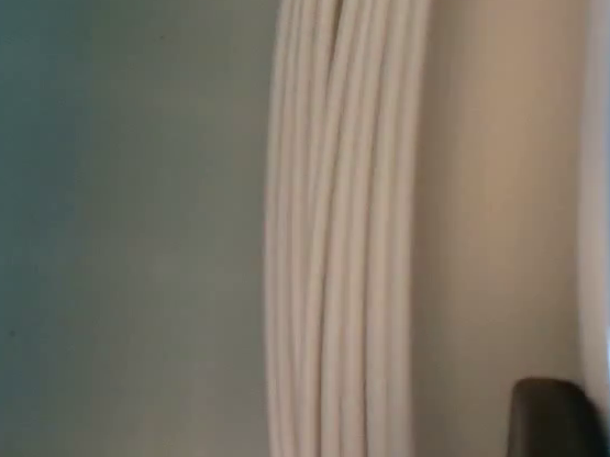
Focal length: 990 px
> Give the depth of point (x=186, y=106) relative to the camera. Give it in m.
0.227 m from the camera.
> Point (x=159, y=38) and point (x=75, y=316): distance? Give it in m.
Best guess: 0.065 m.
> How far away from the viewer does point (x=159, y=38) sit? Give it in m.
Close to 0.227 m.
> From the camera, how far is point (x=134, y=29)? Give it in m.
Approximately 0.225 m.
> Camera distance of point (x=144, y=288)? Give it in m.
That's 0.220 m.
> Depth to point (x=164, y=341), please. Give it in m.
It's 0.220 m away.
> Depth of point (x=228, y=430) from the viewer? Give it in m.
Maybe 0.222 m.
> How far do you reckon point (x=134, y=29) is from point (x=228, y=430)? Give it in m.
Straight line: 0.092 m.
